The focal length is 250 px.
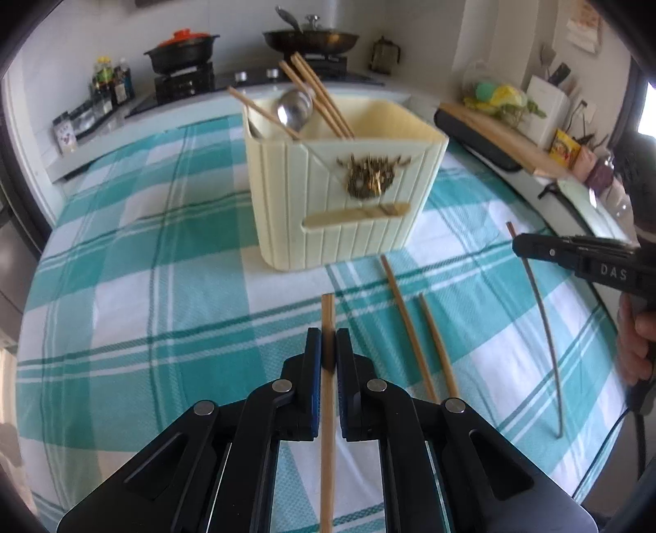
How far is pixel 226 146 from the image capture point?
382 millimetres

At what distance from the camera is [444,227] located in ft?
0.957

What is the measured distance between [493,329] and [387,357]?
123mm

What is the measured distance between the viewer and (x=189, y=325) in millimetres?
190

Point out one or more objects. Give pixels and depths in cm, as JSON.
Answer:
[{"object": "wooden chopstick", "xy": [328, 414], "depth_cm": 11.0}, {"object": "cream utensil holder", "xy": [340, 192], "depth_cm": 17.6}]

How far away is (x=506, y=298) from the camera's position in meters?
0.235

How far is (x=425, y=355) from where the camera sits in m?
0.192

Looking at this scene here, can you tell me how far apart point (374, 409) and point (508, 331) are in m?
0.223

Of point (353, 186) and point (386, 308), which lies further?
point (386, 308)

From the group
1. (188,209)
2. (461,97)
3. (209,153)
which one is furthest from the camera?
(461,97)

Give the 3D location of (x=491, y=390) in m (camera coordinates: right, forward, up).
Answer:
(0.147, 0.172, -0.106)

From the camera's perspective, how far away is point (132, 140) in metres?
0.400

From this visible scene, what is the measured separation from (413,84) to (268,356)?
1059 millimetres

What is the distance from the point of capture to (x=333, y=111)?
221 mm

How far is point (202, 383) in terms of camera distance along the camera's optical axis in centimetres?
16.3

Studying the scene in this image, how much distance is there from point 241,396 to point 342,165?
177 millimetres

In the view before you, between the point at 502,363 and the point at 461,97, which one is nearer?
the point at 502,363

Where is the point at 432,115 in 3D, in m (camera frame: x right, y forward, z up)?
(0.275, 0.523, 0.406)
